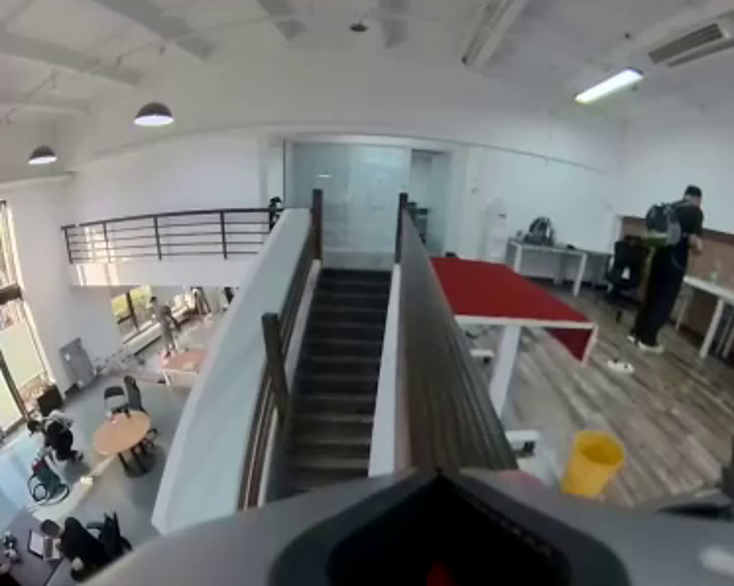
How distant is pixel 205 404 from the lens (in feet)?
5.99

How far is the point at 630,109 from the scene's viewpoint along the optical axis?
2999 mm

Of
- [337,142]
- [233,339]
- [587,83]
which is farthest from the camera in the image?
[337,142]

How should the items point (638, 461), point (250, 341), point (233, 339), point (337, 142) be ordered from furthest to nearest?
point (337, 142) → point (250, 341) → point (233, 339) → point (638, 461)

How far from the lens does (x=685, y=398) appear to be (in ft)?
3.90

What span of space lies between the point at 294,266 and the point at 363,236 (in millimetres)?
2236

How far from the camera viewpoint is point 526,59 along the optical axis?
10.057 ft

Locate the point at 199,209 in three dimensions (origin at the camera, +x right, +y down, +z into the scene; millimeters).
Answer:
(-2558, -1284, 4340)

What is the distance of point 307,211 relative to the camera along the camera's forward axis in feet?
12.77

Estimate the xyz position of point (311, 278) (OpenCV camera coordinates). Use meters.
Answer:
(-0.736, -0.200, 4.010)

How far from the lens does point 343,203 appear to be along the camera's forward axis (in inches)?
211.63

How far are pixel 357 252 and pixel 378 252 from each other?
1.472ft

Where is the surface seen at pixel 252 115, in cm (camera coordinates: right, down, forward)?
(-167.2, -250.7, 391.1)

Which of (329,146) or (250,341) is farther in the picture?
(329,146)

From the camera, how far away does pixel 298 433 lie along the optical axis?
288.0cm

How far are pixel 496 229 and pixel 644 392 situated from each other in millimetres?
3074

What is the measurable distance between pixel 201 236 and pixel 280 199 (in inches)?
55.42

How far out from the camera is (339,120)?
3.86m

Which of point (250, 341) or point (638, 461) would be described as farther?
point (250, 341)

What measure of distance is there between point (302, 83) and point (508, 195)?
3294mm

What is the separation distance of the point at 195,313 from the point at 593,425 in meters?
9.15

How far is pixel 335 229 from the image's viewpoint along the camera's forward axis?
5.49 m
